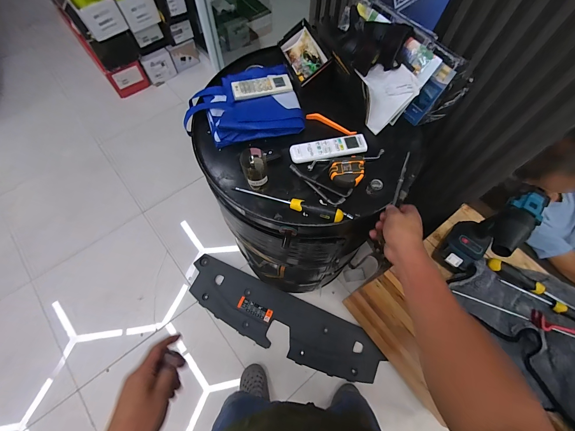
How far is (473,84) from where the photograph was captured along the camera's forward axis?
627 mm

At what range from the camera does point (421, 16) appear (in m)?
0.617

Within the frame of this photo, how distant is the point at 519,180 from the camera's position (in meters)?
0.969

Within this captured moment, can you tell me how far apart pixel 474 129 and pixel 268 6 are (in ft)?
7.187

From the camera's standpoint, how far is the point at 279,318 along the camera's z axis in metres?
1.318

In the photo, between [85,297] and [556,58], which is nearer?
[556,58]

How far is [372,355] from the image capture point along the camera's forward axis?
1236 millimetres

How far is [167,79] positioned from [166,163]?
23.79 inches

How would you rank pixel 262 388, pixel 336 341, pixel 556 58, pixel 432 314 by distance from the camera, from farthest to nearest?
pixel 336 341 > pixel 262 388 > pixel 556 58 > pixel 432 314

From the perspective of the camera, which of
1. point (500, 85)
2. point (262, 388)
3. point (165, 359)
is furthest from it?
point (262, 388)

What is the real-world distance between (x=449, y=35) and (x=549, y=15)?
0.564ft

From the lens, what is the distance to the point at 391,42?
0.606m

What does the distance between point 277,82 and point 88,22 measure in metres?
1.505

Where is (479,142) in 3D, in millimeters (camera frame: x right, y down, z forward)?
(497, -187, 697)

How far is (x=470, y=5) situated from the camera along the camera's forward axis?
55.2 cm

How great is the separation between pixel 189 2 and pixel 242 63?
1382 millimetres

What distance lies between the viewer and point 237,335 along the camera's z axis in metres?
1.294

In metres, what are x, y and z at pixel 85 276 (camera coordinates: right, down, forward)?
(-1.051, 0.320, 1.445)

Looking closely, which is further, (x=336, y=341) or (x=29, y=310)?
(x=29, y=310)

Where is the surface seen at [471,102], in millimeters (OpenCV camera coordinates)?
(446, -272, 653)

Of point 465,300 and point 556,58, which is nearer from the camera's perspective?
point 556,58

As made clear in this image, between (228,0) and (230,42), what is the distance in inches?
16.01

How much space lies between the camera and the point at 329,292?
136.7 centimetres
